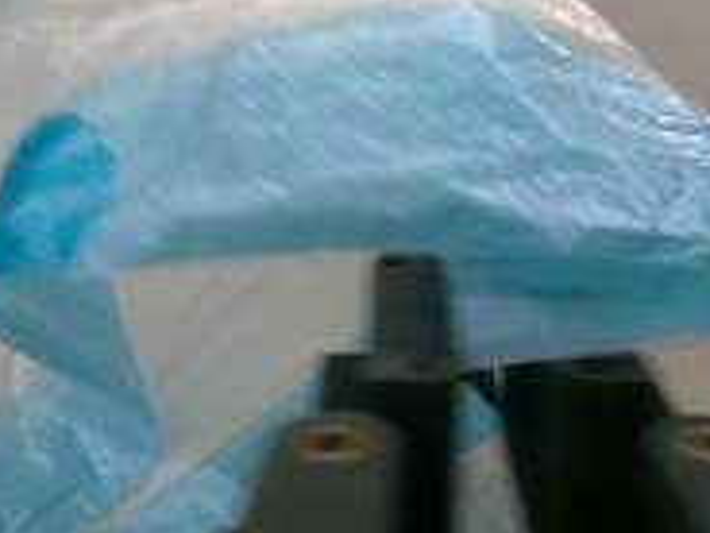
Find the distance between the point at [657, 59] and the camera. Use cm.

169.5 centimetres

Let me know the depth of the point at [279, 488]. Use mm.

67 millimetres

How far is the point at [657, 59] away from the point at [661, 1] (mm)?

115 millimetres

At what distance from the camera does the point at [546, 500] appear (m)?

0.083 metres

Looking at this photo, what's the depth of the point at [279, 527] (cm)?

6.2 centimetres

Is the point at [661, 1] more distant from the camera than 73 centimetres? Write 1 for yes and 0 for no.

1

